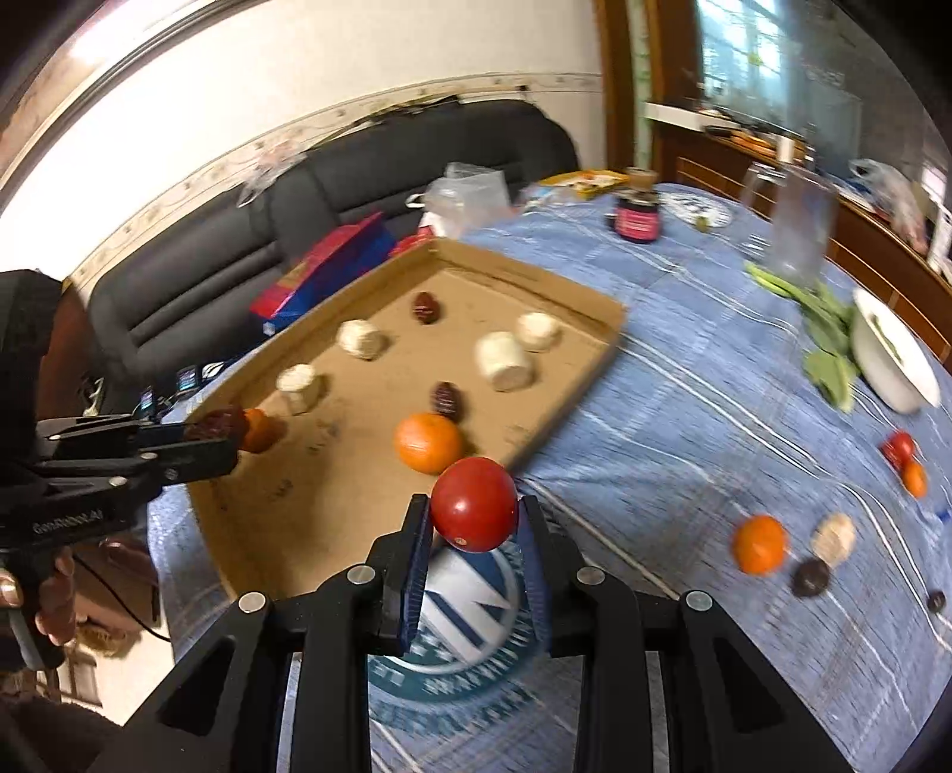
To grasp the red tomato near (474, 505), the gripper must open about 27 mm.
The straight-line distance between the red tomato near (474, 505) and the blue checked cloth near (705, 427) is 187 mm.
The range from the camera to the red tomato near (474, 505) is 107 mm.
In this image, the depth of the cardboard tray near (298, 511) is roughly 206 mm.
